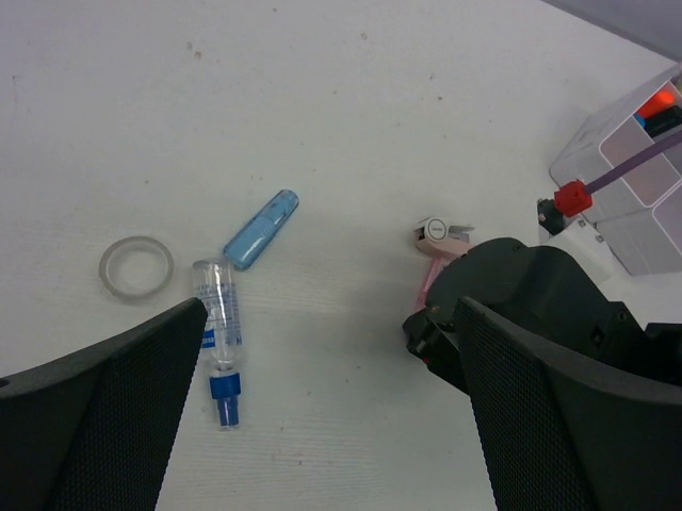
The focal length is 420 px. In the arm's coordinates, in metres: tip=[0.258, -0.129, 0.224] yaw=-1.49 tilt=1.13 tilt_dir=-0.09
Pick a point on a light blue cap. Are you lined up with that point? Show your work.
Light blue cap: pixel (259, 229)
Where the gripper would land, going straight down: (243, 351)
Offset right in the picture ≈ 0.005 m
Offset up in the picture ≈ 0.100 m
Picture right, in the arm's axes = (cos(yaw), sin(yaw)) = (cos(-1.49), sin(-1.49)) = (0.081, -0.997)
Picture up, in the arm's axes = (-sin(yaw), cos(yaw)) = (0.997, 0.081)
Move = offset right × picture right + offset up × picture up = 0.005 × (0.081, -0.997) + 0.100 × (0.997, 0.081) = (0.100, 0.003) m
Target = tip + move = (0.258, -0.129) + (0.100, 0.003) = (0.358, -0.126) m
Length of the move = √(0.100² + 0.003²) = 0.100 m
Lined up (within 0.02 m)? 0.100 ≥ 0.02, so no
